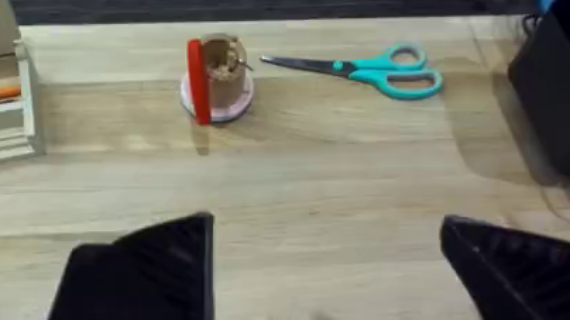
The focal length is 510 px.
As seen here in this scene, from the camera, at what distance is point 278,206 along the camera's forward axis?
1.730ft

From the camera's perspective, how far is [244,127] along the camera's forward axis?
566 mm

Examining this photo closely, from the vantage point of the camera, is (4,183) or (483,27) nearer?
(4,183)

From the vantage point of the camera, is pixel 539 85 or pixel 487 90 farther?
pixel 487 90

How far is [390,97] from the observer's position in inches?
24.24

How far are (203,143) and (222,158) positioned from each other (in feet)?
0.090

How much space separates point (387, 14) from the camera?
1.878 metres

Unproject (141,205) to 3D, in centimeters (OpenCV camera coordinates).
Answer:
(-14.4, 4.6, 50.4)

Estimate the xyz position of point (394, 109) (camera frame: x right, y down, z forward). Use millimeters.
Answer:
(122, -57, 608)

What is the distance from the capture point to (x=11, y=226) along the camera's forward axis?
1.547ft

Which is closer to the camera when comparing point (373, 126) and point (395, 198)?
point (395, 198)

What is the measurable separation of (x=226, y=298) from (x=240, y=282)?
0.020 metres

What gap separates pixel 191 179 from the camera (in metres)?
0.526

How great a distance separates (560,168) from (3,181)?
0.559 meters

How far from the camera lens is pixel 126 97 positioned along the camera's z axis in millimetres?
562

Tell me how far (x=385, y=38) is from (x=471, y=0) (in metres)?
1.473

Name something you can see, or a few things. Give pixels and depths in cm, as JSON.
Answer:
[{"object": "scissors", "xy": [367, 69], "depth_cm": 61.5}]

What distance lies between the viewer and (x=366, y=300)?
495 mm
